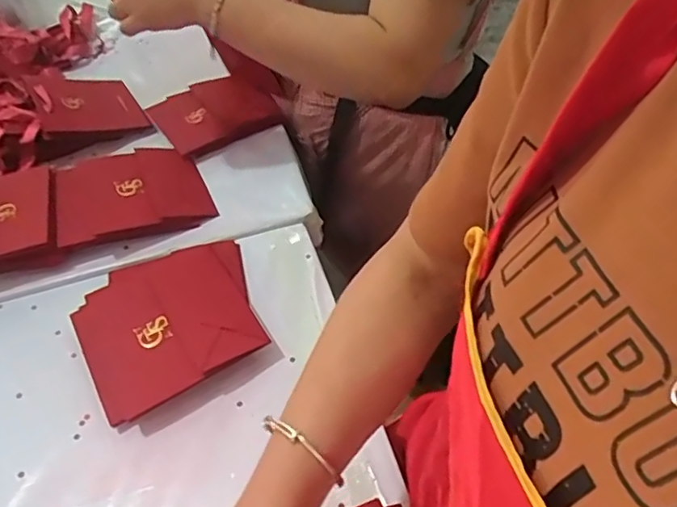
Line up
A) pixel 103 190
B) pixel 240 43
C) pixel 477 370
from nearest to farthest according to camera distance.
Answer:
pixel 477 370 < pixel 240 43 < pixel 103 190

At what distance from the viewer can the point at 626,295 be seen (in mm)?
167

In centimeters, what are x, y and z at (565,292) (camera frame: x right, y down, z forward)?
(7.2, 1.2, 18.3)

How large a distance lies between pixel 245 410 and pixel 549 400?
37.7 cm

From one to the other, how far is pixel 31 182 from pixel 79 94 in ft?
0.592

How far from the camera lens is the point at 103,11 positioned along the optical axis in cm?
102.3

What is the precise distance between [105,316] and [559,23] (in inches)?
19.25

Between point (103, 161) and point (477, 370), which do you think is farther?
point (103, 161)

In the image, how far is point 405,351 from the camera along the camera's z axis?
13.57 inches

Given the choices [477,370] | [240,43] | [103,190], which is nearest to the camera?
[477,370]

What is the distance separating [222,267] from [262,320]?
89mm

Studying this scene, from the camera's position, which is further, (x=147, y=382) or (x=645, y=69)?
(x=147, y=382)

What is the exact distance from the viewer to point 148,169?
28.39 inches

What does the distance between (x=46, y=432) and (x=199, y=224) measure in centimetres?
27.0

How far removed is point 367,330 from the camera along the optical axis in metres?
0.341

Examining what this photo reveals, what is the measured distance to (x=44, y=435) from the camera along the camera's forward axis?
50.6 cm

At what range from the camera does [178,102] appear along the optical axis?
0.837 metres

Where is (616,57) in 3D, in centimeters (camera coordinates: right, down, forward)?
(8.7, -6.1, 18.0)

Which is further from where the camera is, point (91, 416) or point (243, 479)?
point (91, 416)

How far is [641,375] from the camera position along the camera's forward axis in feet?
0.524

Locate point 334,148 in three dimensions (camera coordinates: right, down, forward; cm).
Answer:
(-0.6, -14.6, 79.4)

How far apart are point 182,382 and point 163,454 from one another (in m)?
0.062

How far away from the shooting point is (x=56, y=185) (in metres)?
0.678
